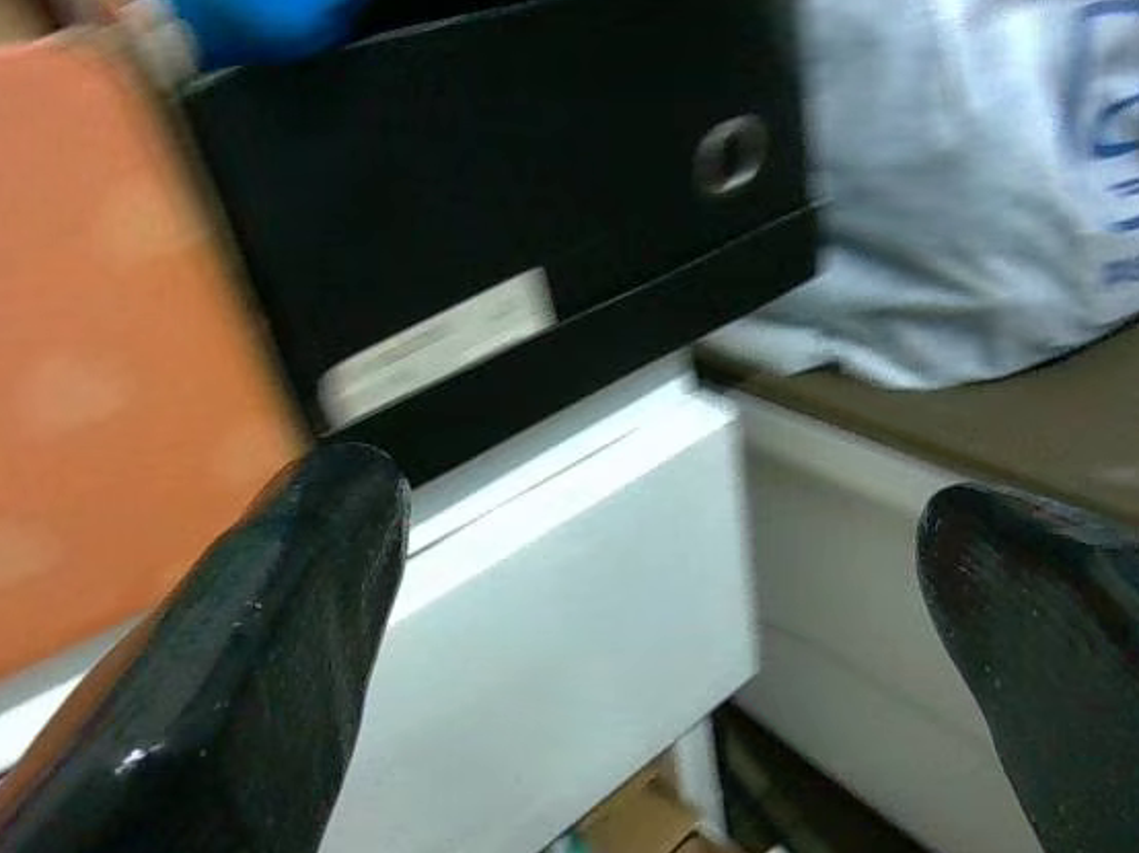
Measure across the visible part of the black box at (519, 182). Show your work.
Physical size ≈ 12.2 cm
Opposite edges: (479, 14), (572, 400)
Size in pixels = sqrt((572 - 479)^2 + (400 - 14)^2) = 397 px
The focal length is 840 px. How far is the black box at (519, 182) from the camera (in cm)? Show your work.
Distance from the camera = focal length * physical size / size in pixels = 840 * 12.2 / 397 = 25.8 cm
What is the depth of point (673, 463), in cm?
32.4
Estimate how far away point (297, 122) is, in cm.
20.4
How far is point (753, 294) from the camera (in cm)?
32.4
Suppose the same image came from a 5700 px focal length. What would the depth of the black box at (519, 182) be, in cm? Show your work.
Distance from the camera = focal length * physical size / size in pixels = 5700 * 12.2 / 397 = 175.2 cm
